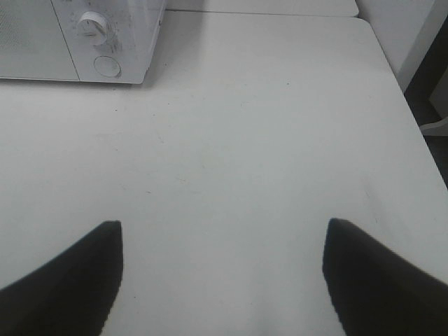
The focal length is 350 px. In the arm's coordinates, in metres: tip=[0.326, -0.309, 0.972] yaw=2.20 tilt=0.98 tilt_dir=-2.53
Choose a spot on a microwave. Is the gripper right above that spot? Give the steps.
Microwave: at (70, 41)
Spot straight below the gripper: below the picture
Offset right in the picture ≈ -0.190 m
Offset up in the picture ≈ 0.350 m
Picture right, in the arm's axes = (cos(yaw), sin(yaw)) = (cos(2.20), sin(2.20)) = (-0.589, 0.808)
Picture up, in the arm's axes = (-sin(yaw), cos(yaw)) = (-0.808, -0.589)
Move = offset right · picture right + offset up · picture up = -0.190 · (-0.589, 0.808) + 0.350 · (-0.808, -0.589) = (-0.171, -0.360) m
New position = tip + move = (0.326, -0.309) + (-0.171, -0.360) = (0.155, -0.669) m
Length of the move = √((-0.171)² + (-0.360)²) = 0.399 m
Lined up (within 0.02 m)? 0.399 ≥ 0.02, so no
